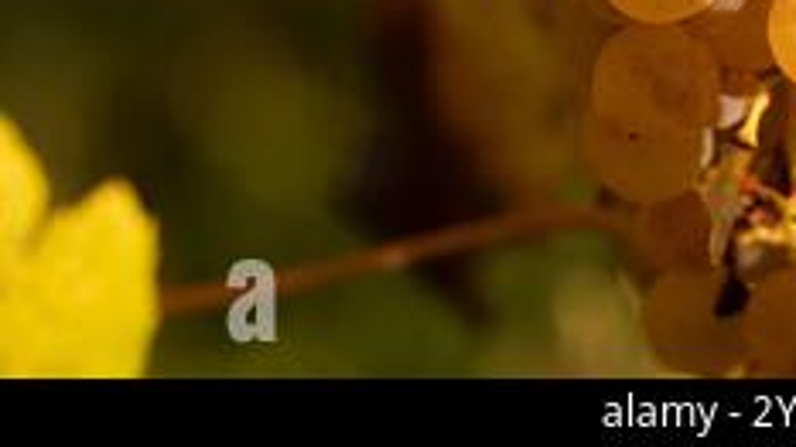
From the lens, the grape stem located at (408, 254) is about 18 in away.
